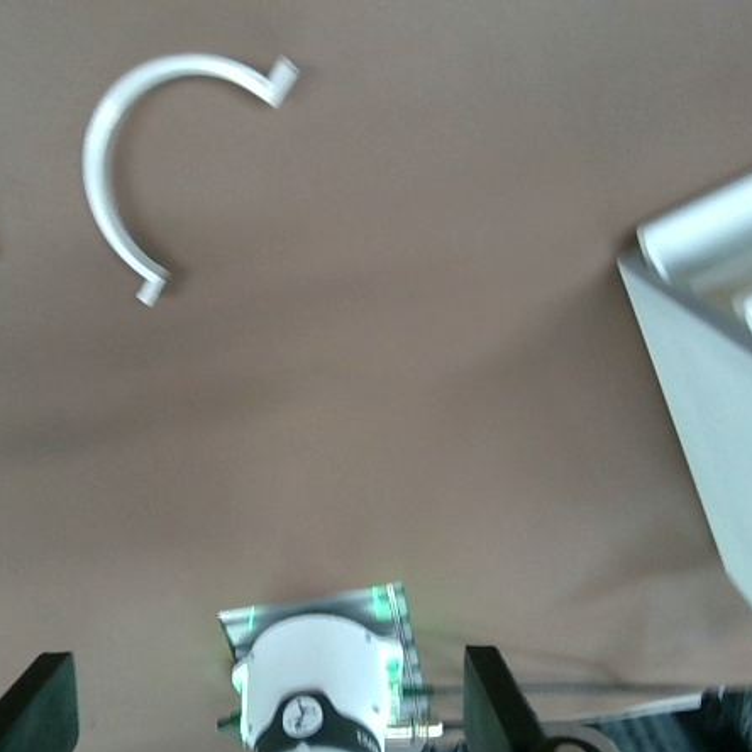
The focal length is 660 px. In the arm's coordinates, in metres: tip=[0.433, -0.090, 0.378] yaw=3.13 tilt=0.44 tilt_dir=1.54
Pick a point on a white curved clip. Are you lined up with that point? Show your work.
White curved clip: at (270, 88)
Spot straight below the gripper: (304, 240)
Error right in the image: about -0.020 m
Error up in the image: about 0.106 m
Image right, in the arm's axes = (cos(yaw), sin(yaw)) = (cos(3.13), sin(3.13)) = (-1.000, 0.012)
Image up, in the arm's axes = (-sin(yaw), cos(yaw)) = (-0.012, -1.000)
Move = error right * image right + error up * image up = -0.020 * (-1.000, 0.012) + 0.106 * (-0.012, -1.000) = (0.019, -0.106) m
Goal = tip + move = (0.433, -0.090) + (0.019, -0.106) = (0.452, -0.196) m
Length of the move = sqrt(0.019^2 + (-0.106)^2) = 0.108 m
Lined up (within 0.02 m)? 0.108 >= 0.02, so no
